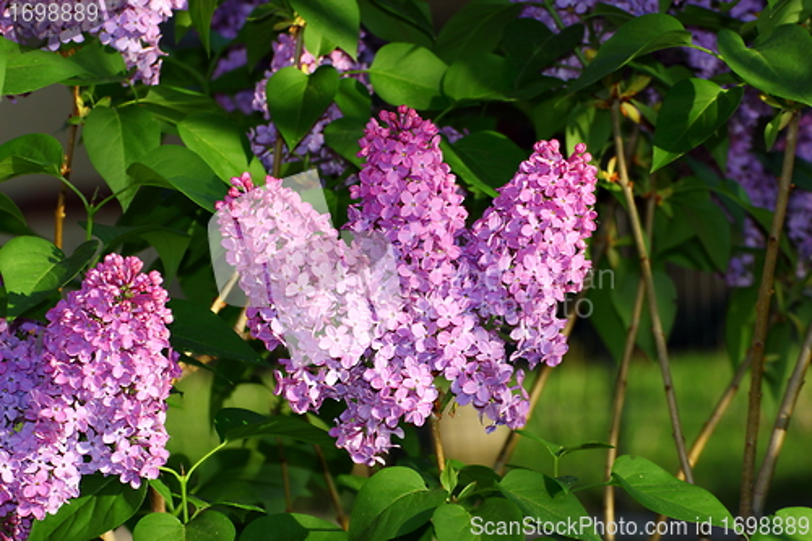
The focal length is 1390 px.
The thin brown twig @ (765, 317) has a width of 0.7 centimeters.
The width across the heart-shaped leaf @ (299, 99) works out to 4.1 centimeters.
